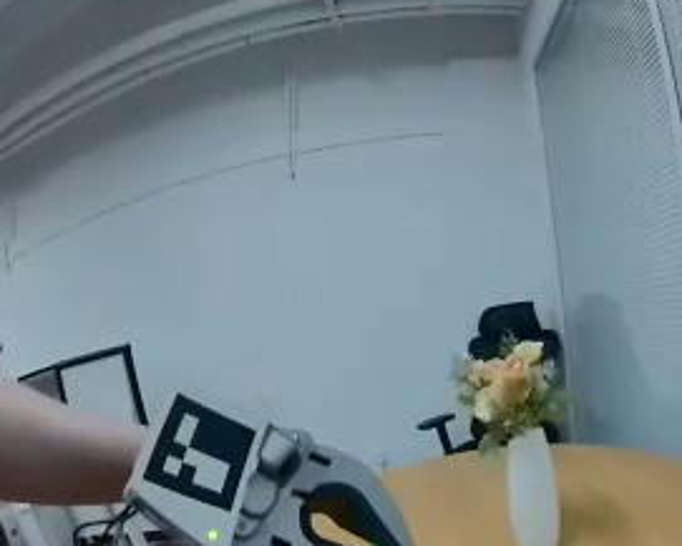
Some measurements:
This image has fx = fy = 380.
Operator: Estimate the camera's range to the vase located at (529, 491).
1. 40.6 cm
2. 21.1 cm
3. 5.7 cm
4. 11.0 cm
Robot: 1. 40.6 cm
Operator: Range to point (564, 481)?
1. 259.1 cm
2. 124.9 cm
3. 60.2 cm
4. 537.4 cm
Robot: 3. 60.2 cm
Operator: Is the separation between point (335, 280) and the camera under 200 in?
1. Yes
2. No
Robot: 1. Yes
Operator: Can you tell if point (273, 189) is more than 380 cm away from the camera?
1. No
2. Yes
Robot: 1. No
